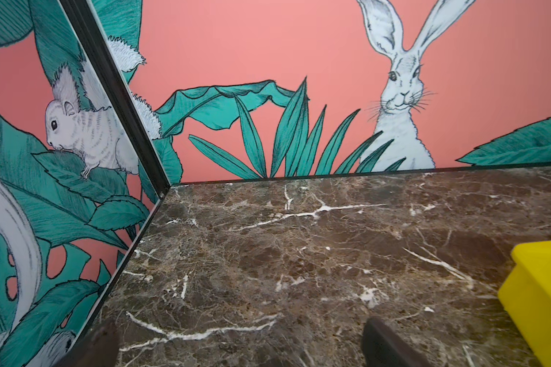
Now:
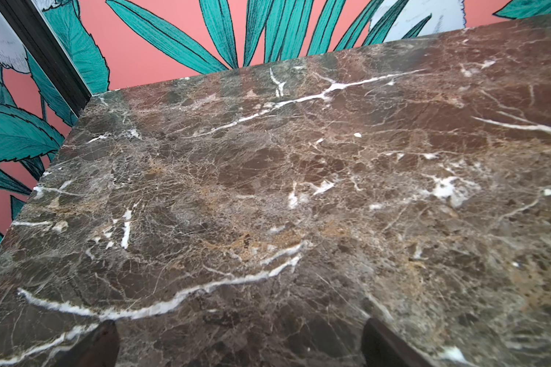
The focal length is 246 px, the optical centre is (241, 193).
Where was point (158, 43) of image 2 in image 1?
[216, 159]
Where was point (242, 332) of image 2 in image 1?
[237, 357]
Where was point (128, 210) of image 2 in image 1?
[186, 275]
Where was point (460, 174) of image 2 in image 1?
[380, 287]
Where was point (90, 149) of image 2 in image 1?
[167, 229]
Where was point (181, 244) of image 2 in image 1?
[213, 302]
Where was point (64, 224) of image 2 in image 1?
[151, 277]
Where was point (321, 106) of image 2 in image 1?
[311, 222]
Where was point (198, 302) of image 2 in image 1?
[217, 337]
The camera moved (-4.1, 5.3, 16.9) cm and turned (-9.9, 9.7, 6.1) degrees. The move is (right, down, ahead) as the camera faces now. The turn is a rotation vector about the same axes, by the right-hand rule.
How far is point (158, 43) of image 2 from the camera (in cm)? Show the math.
Same point in image 1: (216, 159)
Lens distortion: small, but non-square pixels can throw off triangulation
Depth ≈ 37.7 cm
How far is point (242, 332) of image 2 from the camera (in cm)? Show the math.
Same point in image 1: (237, 357)
Lens distortion: small, but non-square pixels can throw off triangulation
Depth ≈ 15.6 cm
